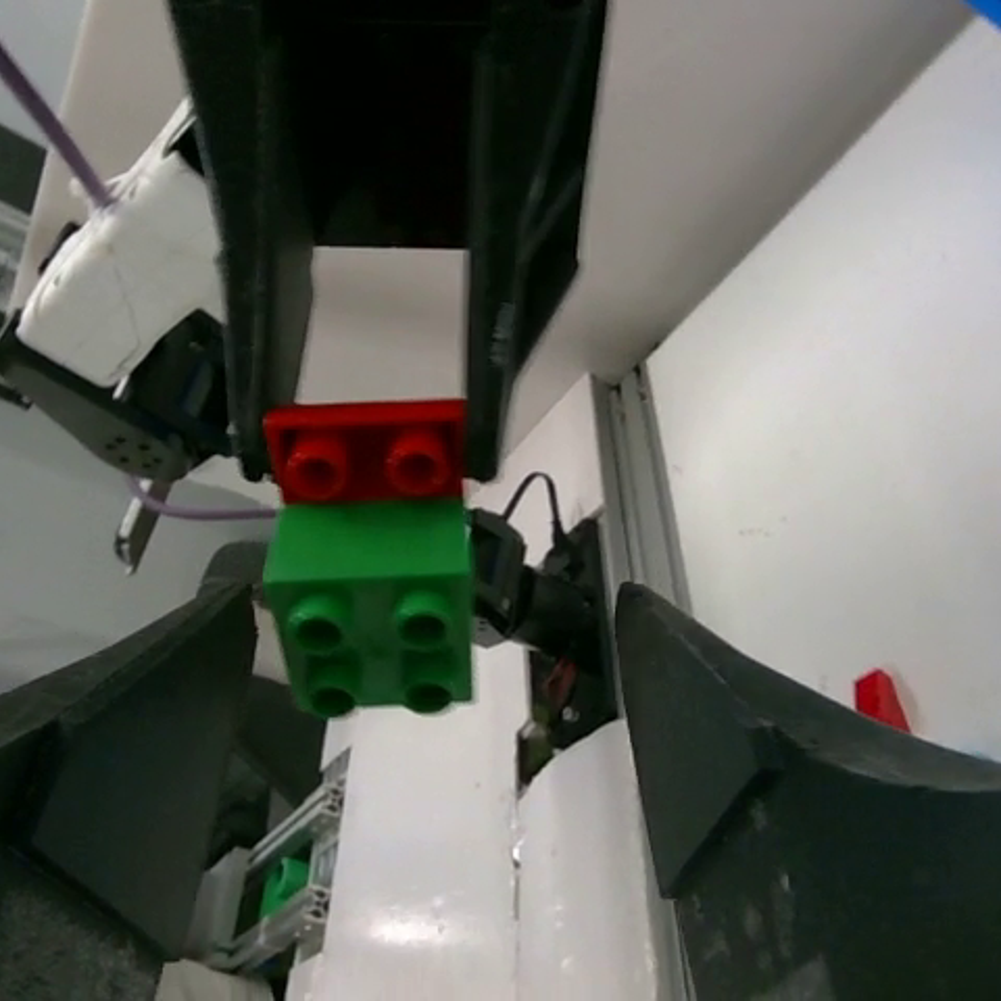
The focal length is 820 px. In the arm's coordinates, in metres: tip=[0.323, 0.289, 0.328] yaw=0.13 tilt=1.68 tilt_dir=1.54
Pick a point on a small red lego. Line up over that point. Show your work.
Small red lego: at (336, 453)
Going straight down, the gripper lands: right of the image
Offset right in the image: about 0.019 m, after correcting for the viewing angle (in raw pixels, the point is left of the landing spot)
Offset up in the image: about 0.001 m
Image right, in the arm's axes = (cos(yaw), sin(yaw)) = (cos(0.13), sin(0.13)) = (0.992, 0.130)
Image up, in the arm's axes = (-sin(yaw), cos(yaw)) = (-0.130, 0.992)
Move = offset right * image right + offset up * image up = 0.019 * (0.992, 0.130) + 0.001 * (-0.130, 0.992) = (0.019, 0.003) m
New position = tip + move = (0.323, 0.289) + (0.019, 0.003) = (0.342, 0.292) m
Length of the move = sqrt(0.019^2 + 0.003^2) = 0.019 m
Lined up before moving (within 0.02 m)? 0.019 < 0.02, so yes
